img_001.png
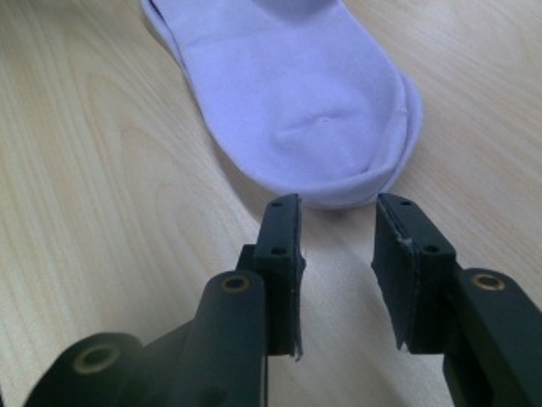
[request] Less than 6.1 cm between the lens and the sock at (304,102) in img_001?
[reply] No.
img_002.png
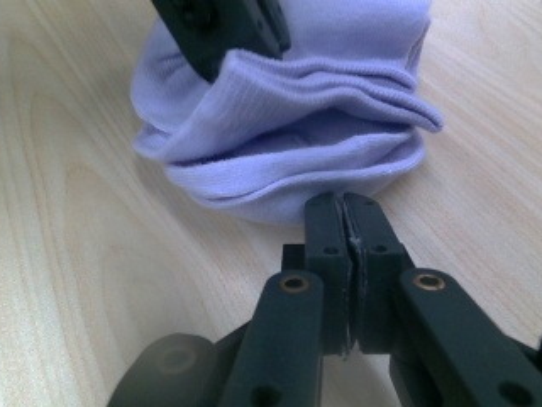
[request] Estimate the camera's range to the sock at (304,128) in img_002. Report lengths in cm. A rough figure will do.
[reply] 10 cm.
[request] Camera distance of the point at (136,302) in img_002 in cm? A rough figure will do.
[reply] 11 cm.
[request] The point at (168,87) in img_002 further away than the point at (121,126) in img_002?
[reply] No.
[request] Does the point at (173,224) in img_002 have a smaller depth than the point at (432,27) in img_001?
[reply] Yes.
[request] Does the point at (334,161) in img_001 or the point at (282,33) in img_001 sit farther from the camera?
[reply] The point at (282,33) in img_001.
